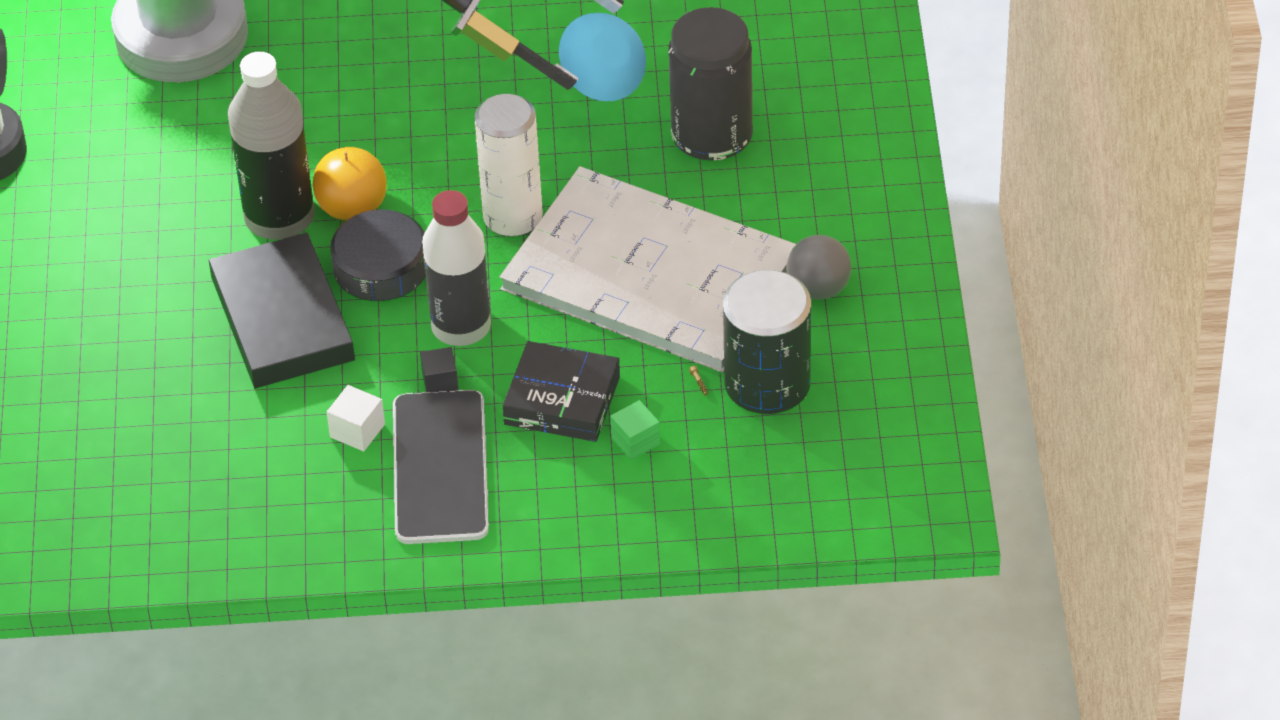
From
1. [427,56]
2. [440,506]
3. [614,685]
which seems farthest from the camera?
[614,685]

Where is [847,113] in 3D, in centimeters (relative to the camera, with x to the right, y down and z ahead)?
(18.9, -22.5, 367.9)

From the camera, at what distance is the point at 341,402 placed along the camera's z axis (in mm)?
3424

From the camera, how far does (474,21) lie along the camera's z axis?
3.547 metres

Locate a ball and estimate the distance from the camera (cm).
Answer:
[820,265], 348.9 cm

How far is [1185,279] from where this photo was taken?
10.458 ft

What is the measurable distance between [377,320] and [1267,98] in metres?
1.476

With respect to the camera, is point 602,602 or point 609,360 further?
point 602,602

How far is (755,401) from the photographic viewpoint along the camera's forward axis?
11.252 feet

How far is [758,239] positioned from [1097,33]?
0.362 metres

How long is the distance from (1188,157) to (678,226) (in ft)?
1.931

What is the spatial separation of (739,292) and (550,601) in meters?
0.305

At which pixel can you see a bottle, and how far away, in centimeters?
[456, 272], 343.6 centimeters

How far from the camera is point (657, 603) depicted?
417.4cm

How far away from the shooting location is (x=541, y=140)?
3.668 metres

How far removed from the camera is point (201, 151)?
12.045ft

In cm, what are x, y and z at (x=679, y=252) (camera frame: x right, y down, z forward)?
(3.5, -9.5, 355.0)

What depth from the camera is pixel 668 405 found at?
3.456 m

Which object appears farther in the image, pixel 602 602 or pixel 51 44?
pixel 602 602
